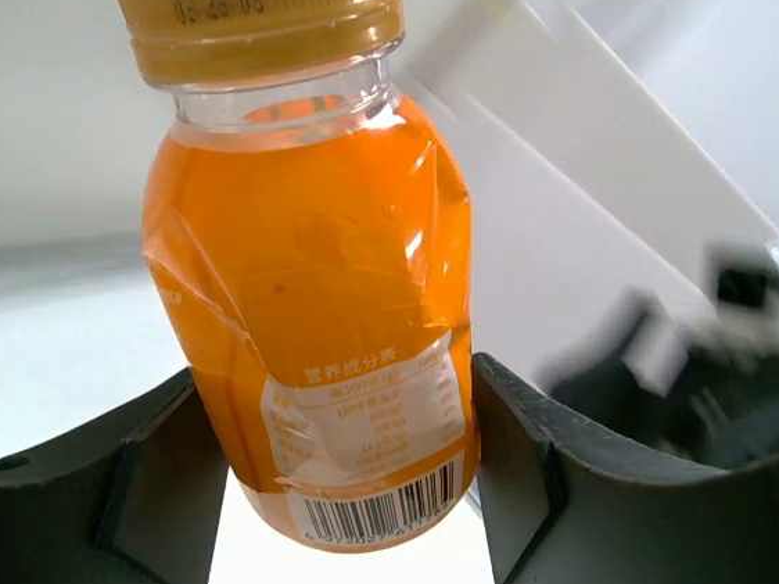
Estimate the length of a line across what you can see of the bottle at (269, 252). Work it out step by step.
Actual size ≈ 5.5 cm
Edges: (148, 266), (471, 229)
Apparent size = √((471 - 148)² + (266 - 229)²) = 325 px
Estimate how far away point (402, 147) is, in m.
0.082
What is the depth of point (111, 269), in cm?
60.6
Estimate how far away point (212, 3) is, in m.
0.069
